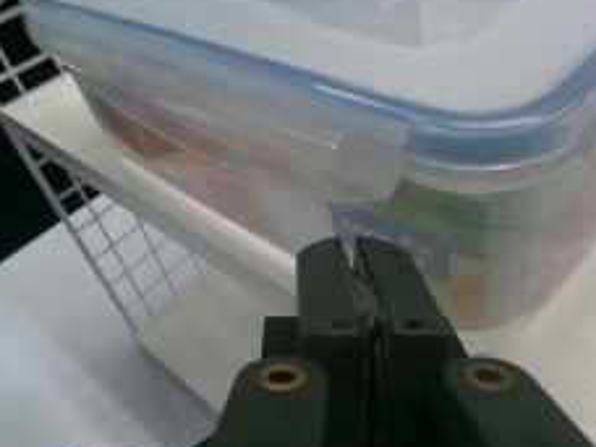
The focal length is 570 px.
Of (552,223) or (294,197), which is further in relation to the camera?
(294,197)

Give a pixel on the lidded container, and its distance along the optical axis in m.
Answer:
[427,84], 0.108 m

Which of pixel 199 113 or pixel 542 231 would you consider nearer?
pixel 542 231

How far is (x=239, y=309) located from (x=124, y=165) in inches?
7.97

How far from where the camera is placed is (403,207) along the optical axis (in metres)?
0.115

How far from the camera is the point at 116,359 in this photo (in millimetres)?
421

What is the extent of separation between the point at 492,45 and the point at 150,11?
0.323 ft

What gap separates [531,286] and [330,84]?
63 millimetres

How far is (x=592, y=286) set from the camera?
0.467 feet

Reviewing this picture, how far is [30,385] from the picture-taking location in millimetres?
419

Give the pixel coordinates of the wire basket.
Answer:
[100, 215]

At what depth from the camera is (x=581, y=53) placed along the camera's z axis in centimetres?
10.5

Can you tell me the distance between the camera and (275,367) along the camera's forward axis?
7.3 centimetres

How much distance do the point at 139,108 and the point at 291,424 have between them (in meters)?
0.142

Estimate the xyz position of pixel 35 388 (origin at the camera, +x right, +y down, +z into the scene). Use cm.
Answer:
(-19.5, 12.3, 41.6)

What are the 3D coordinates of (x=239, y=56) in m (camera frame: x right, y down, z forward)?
(-0.013, -0.038, 0.132)

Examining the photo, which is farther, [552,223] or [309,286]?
[552,223]

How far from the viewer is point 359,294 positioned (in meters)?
0.092

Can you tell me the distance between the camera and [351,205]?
10.8 cm
